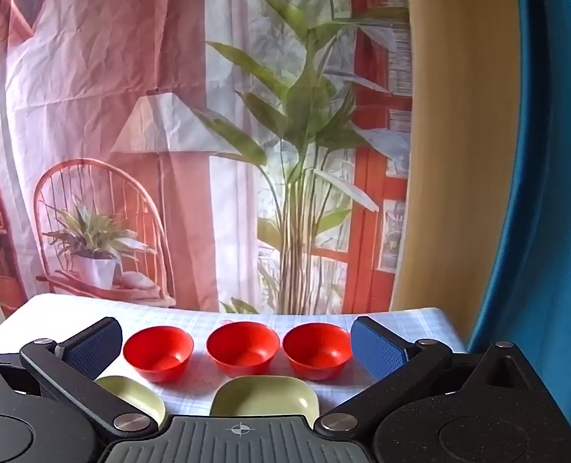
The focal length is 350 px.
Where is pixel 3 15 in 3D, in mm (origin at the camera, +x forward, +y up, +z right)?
(594, 614, -745)

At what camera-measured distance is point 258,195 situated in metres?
0.727

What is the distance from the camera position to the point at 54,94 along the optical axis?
67.7cm

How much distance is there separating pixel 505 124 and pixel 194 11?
2.269ft

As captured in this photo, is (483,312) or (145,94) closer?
(145,94)

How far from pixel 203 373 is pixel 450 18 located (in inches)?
32.57

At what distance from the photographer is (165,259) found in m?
0.809

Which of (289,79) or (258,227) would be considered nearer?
(289,79)

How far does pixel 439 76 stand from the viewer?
609mm

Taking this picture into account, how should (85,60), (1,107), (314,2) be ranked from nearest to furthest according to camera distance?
(314,2) → (85,60) → (1,107)

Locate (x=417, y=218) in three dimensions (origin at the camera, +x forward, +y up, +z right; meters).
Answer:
(0.706, 0.028, 0.279)

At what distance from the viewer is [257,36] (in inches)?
23.88

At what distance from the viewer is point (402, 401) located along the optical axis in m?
0.067

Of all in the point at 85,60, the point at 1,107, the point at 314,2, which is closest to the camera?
the point at 314,2

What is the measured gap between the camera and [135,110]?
26.66 inches

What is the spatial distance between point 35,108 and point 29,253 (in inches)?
17.67

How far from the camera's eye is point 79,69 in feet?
2.131

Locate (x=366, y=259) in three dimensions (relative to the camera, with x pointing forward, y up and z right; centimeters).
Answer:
(74.0, -5.8, 17.4)

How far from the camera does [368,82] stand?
2.024 ft

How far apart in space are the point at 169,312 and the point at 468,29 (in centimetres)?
88.7

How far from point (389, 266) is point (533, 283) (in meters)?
0.317

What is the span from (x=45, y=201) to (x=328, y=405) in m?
0.844

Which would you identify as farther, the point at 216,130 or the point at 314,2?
the point at 216,130
